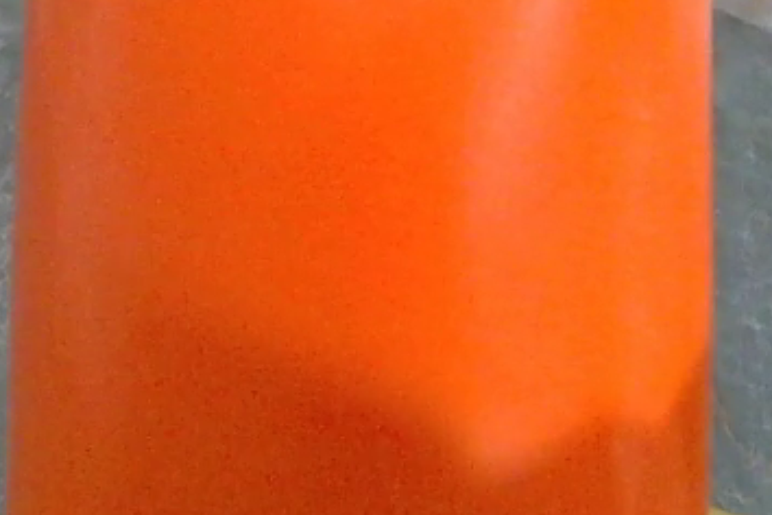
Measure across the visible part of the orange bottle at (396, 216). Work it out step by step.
Actual span ≈ 4.9 cm
Opposite edges: (18, 216), (712, 216)
Span in the image = 712 − 18 = 694 px
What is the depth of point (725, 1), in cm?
58.4
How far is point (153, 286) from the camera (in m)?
0.053
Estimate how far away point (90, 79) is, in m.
0.056
